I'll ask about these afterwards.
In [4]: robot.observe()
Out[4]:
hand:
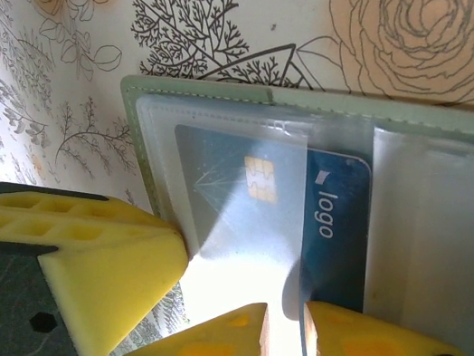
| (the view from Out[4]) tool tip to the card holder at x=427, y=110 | 0.063 m |
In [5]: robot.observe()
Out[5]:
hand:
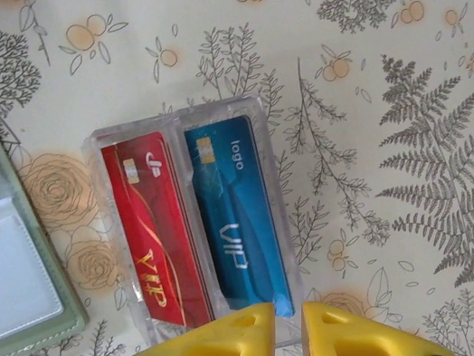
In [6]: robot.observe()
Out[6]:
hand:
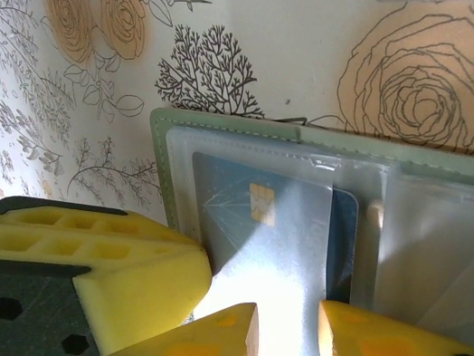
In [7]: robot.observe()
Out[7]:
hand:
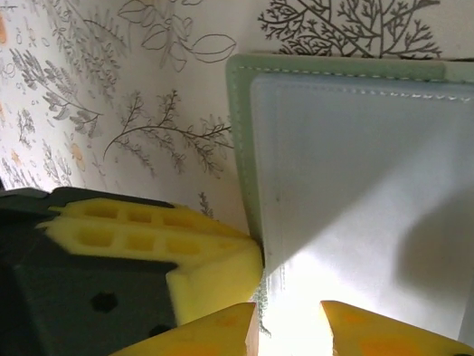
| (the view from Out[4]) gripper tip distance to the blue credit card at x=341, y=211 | 0.036 m |
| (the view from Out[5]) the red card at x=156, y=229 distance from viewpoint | 0.156 m |
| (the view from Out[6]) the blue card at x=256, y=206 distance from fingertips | 0.031 m |
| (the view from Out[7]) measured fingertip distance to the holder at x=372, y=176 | 0.043 m |
